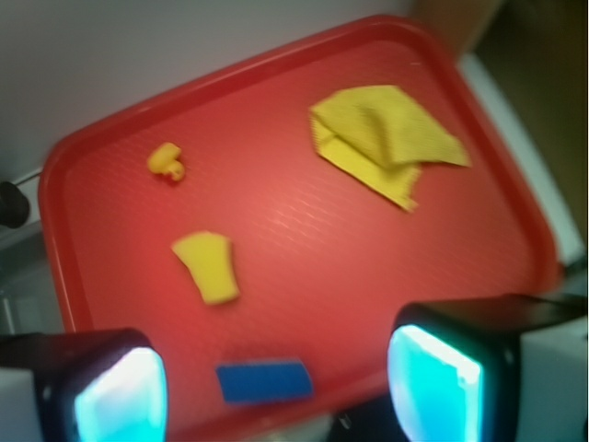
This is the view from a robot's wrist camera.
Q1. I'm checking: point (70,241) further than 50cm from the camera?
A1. No

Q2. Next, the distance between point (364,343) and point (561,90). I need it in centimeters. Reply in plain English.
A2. 27.6cm

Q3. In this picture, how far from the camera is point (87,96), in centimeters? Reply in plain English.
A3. Estimated at 26.1cm.

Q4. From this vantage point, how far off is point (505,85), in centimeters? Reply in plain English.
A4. 28.4cm or so.

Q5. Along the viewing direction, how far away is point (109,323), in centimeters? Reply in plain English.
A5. 26.2cm or so.

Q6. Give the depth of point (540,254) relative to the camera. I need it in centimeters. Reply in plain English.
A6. Close to 24.4cm.

